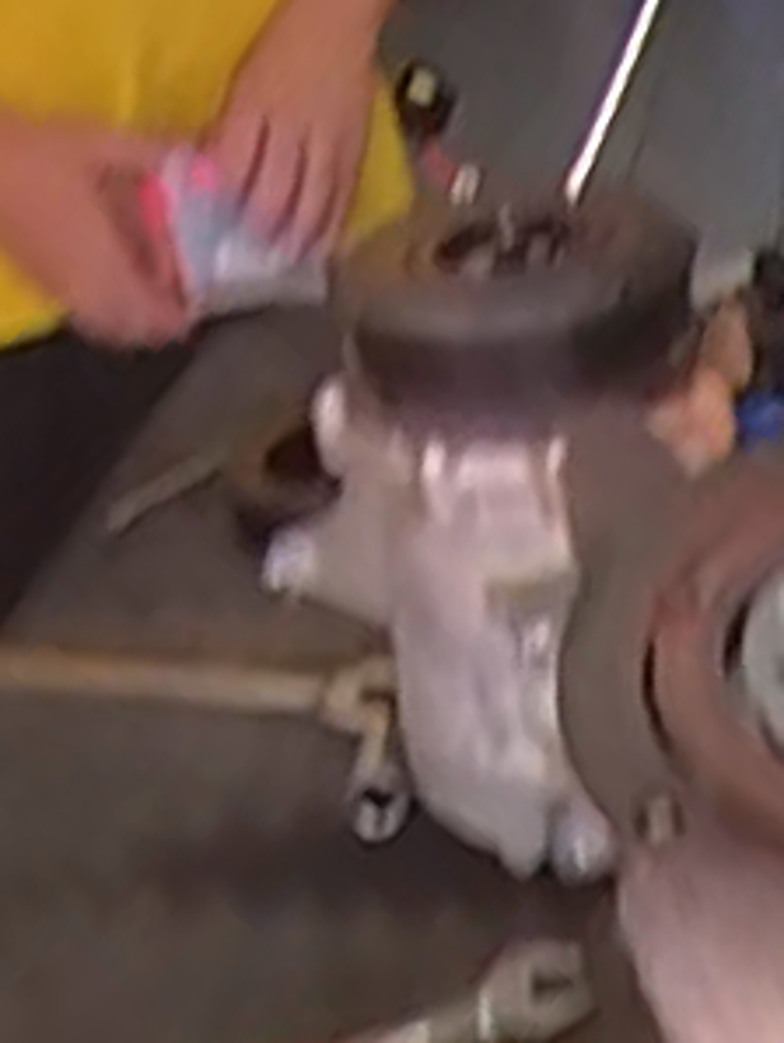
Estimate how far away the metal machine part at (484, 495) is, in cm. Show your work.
Edges: (621, 194), (522, 877)
Actual size ~ 22.6 cm
Apparent size = sqrt((621 - 522)**2 + (877 - 194)**2) = 690 px
Focal length ~ 1960 px
Depth = focal length * actual size / apparent size = 1960 * 22.6 / 690 = 64.2 cm
